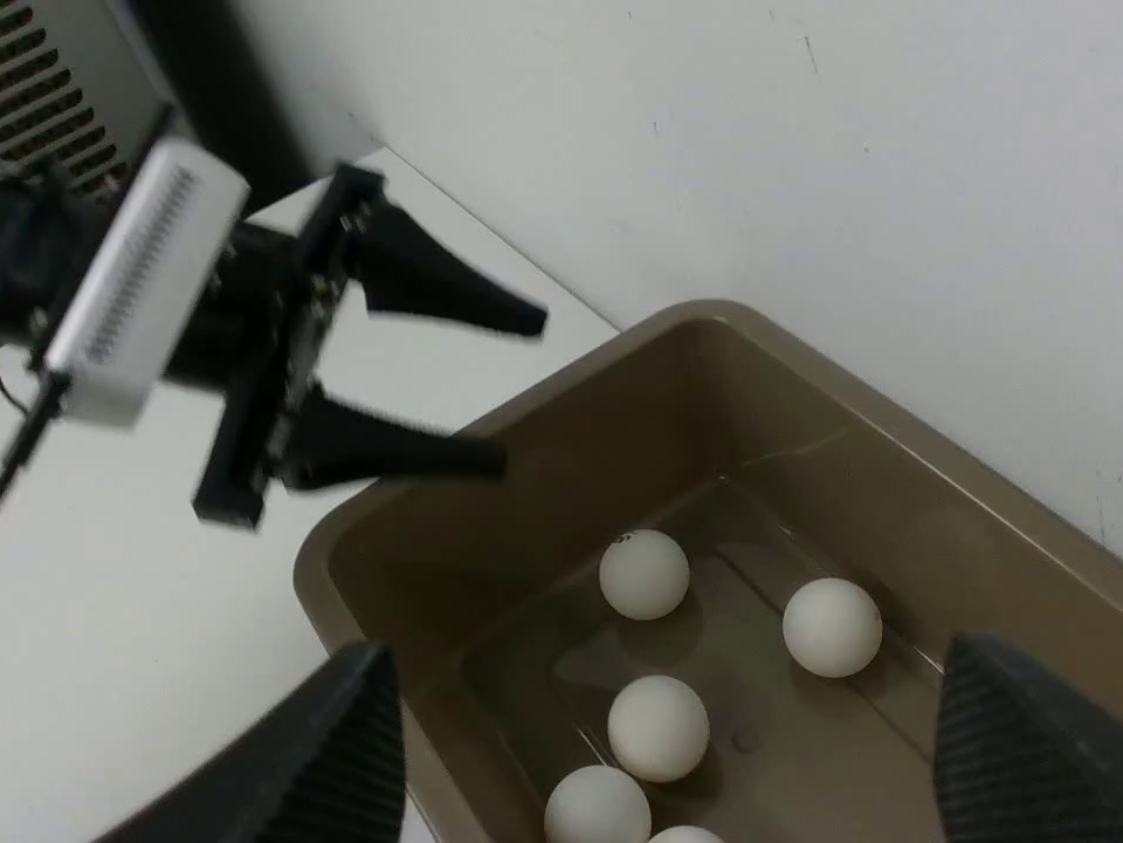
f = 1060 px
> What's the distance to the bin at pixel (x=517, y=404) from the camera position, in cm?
45.8 cm from the camera.
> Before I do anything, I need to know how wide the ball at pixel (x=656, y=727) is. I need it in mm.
Looks like 41 mm.
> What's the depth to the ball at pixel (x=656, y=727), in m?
Close to 0.411 m.
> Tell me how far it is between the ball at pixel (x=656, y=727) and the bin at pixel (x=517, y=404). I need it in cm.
~14.8 cm
